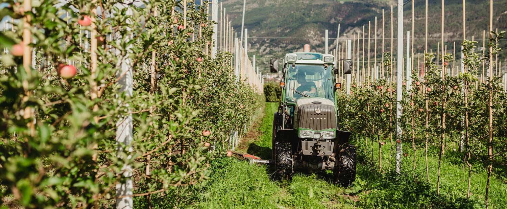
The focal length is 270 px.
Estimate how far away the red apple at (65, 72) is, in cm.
143.5
